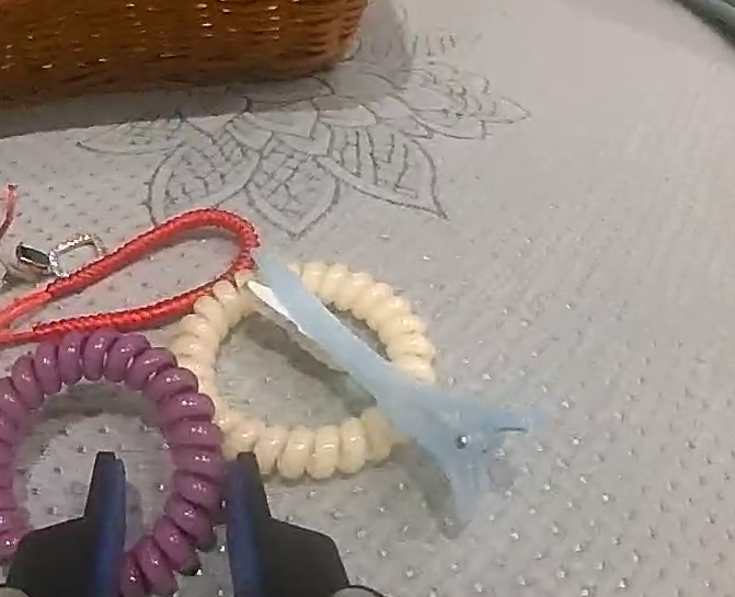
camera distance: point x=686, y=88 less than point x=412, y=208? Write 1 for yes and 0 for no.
0
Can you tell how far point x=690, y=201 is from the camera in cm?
20.6 cm or so.
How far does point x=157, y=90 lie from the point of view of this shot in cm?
22.5 cm.
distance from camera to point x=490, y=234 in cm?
18.2 cm, roughly.
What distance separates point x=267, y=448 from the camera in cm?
Approximately 12.8 cm.
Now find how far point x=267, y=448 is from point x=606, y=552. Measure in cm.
About 7.2 cm apart.
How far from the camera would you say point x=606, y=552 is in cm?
Looks like 12.3 cm.
